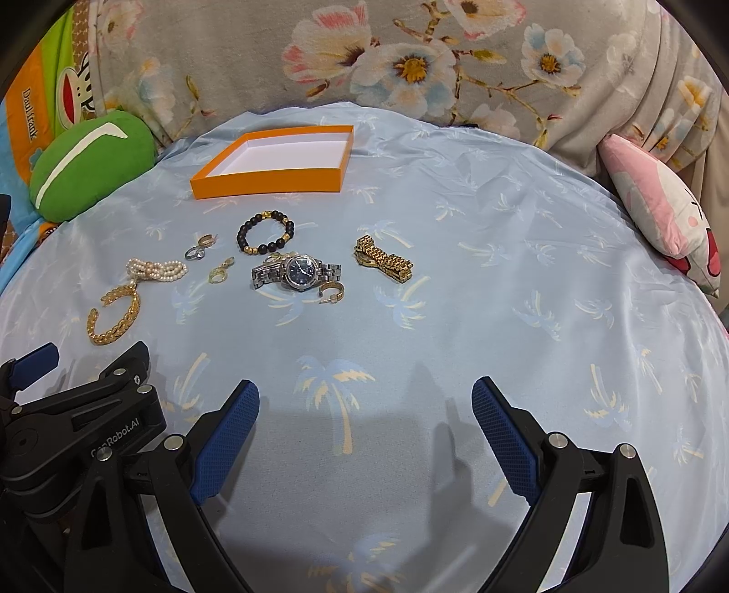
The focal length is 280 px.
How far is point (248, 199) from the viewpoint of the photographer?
305 mm

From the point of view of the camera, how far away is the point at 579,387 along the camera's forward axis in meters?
0.143

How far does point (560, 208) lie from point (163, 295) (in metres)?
0.526

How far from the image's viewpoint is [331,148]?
1.385 feet

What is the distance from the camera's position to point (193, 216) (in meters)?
0.279

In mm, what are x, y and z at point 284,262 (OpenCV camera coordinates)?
(-60, -32, 199)

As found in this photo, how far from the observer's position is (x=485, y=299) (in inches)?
7.80

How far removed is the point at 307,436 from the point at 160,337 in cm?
12.6

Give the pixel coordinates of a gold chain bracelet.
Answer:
[383,259]

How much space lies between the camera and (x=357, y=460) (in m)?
0.117

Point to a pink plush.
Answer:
(664, 215)

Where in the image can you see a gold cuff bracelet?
[113, 315]

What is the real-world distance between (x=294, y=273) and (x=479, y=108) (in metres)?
0.586

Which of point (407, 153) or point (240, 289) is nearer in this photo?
point (240, 289)

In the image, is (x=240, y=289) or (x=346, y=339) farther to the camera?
(x=240, y=289)

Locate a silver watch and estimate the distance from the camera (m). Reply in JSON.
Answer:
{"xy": [299, 271], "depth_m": 0.193}

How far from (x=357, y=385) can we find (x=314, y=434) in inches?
1.38

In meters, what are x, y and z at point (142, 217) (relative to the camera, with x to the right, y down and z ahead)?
(-0.312, -0.125, 0.286)

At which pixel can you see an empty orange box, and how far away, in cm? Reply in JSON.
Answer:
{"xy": [269, 180], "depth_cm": 30.0}

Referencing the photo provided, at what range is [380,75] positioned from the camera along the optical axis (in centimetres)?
42.9

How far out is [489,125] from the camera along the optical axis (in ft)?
1.657

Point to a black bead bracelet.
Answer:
(266, 236)

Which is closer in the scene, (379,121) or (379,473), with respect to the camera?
(379,473)
